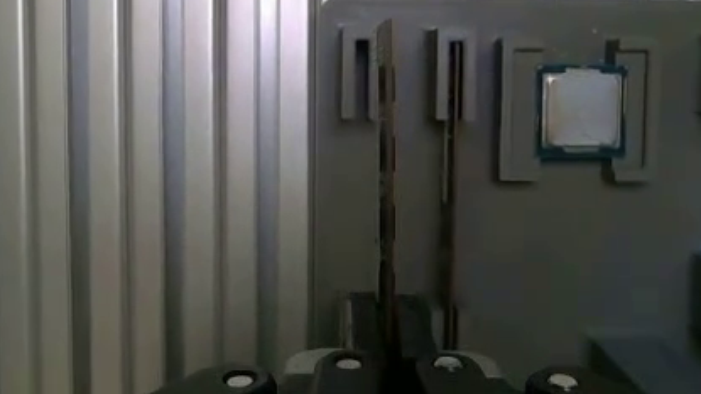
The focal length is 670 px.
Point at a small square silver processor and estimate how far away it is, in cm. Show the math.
Pixel: (580, 95)
Edge pixels: (580, 154), (582, 68)
Apparent size = √((582 - 580)² + (154 - 68)²) = 86 px
Real size ≈ 3.4 cm
Depth = focal length · real size / apparent size = 670 · 3.4 / 86 = 26.5 cm
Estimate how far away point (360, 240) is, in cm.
27.4
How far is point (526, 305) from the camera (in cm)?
27.8
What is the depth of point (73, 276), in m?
0.280
